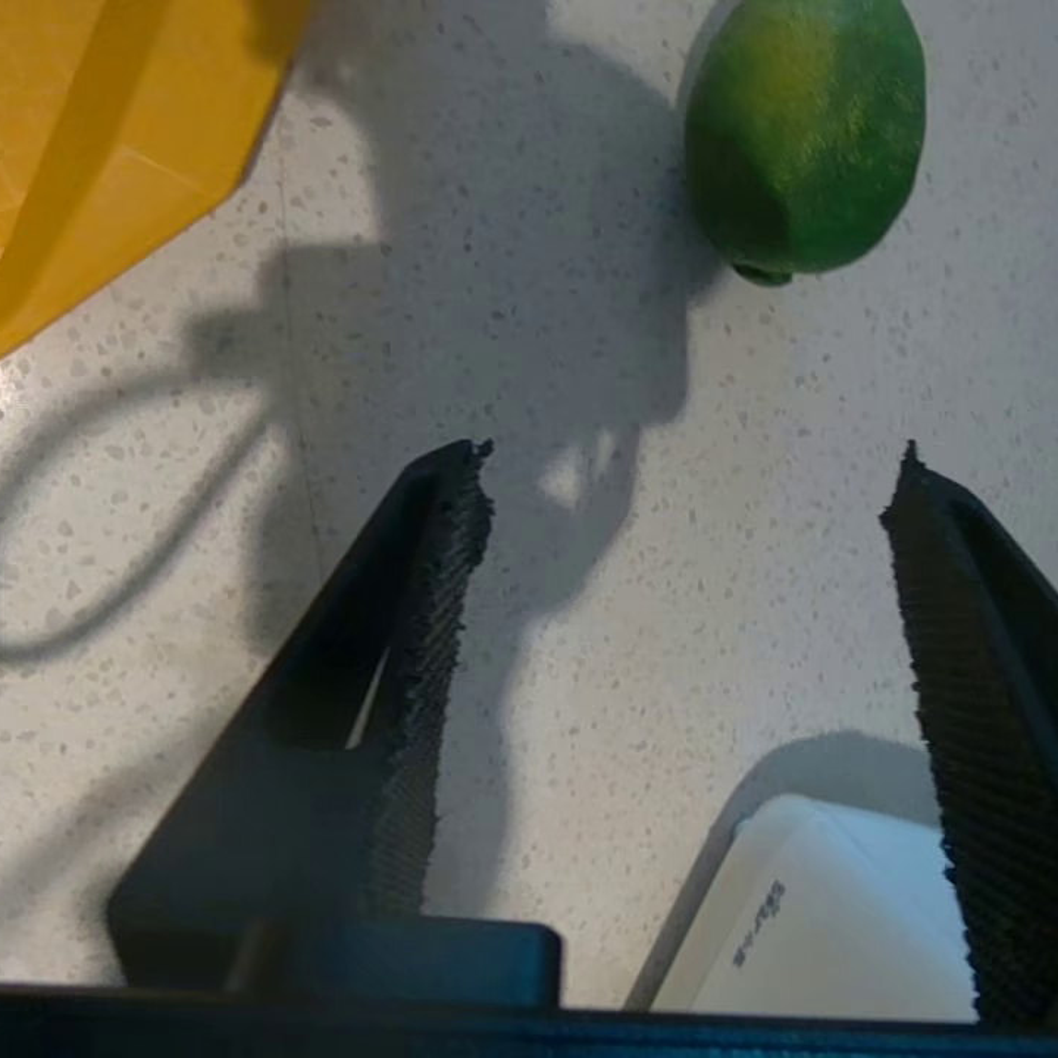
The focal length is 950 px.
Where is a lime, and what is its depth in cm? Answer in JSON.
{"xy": [803, 134], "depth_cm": 24.0}
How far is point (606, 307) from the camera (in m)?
0.289
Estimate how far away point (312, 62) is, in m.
0.236
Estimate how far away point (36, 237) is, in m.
0.211
